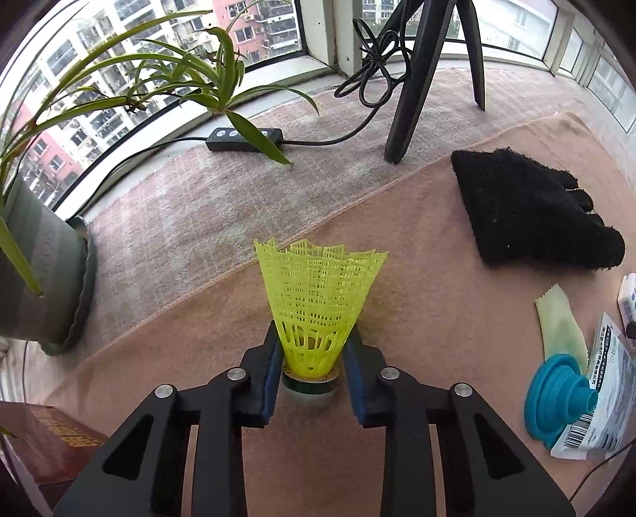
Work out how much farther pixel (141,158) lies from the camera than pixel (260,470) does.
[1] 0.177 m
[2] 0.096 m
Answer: 2
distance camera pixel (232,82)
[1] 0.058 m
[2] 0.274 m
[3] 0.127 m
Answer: 3
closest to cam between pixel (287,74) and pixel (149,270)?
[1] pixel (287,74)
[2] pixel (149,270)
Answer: 2
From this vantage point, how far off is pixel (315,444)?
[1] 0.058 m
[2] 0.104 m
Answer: 2
